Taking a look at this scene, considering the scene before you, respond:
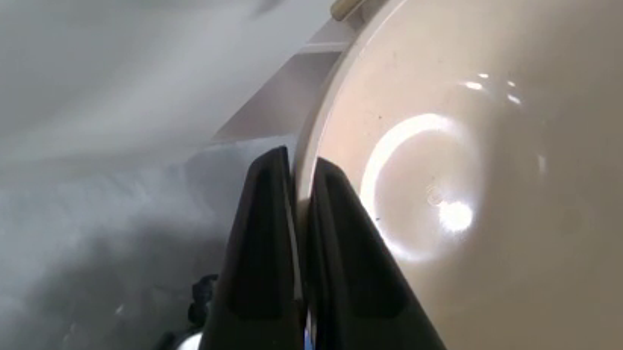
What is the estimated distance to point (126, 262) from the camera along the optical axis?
2.339 feet

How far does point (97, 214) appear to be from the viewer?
70.5cm

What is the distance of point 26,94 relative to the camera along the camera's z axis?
0.840 feet

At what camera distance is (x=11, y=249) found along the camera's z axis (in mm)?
638

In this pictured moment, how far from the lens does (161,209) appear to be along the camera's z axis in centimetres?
75.4

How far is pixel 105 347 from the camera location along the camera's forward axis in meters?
0.677

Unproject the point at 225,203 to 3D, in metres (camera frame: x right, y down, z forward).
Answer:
(-0.145, 0.048, 0.816)

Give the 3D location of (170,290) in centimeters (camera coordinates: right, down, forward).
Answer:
(-21.7, 17.7, 73.9)

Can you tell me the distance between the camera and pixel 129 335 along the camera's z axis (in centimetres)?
69.7

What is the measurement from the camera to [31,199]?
66.4 cm

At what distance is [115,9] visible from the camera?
19.8 centimetres

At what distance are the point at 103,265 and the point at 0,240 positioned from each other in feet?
0.467

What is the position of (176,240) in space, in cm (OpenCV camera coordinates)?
(-21.2, 10.2, 75.9)
